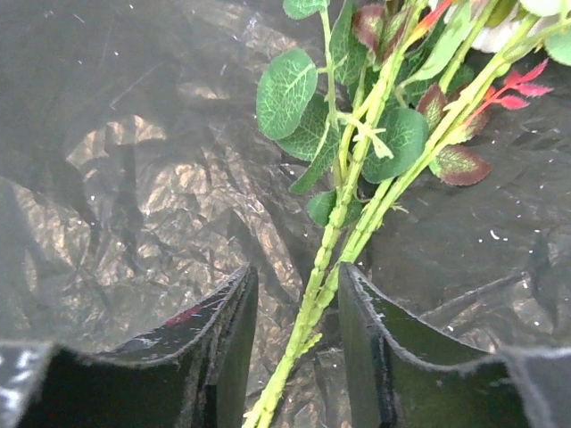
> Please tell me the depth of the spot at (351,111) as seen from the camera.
6.9 in
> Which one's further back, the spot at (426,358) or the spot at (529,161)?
the spot at (529,161)
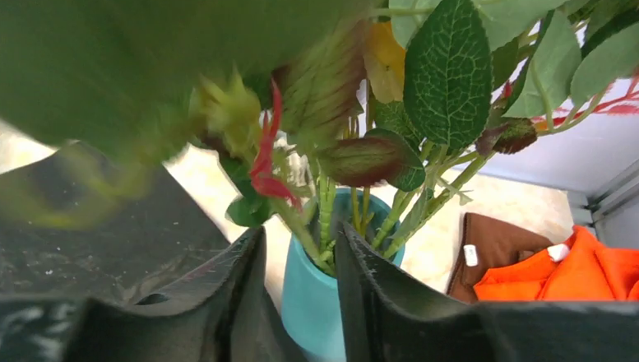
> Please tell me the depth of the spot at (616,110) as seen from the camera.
4.9 in
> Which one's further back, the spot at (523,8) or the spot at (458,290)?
the spot at (458,290)
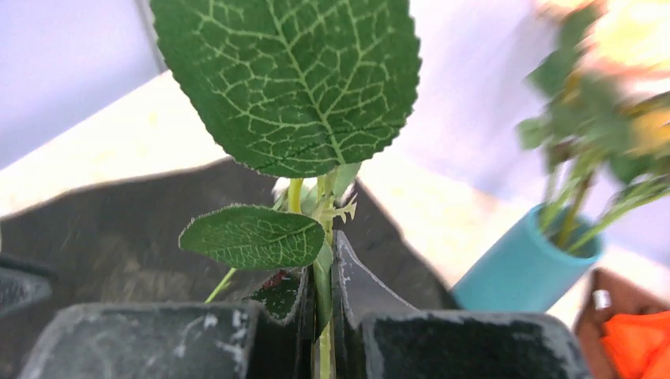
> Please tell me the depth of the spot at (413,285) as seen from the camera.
19.8 in
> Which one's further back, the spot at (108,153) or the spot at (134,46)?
the spot at (134,46)
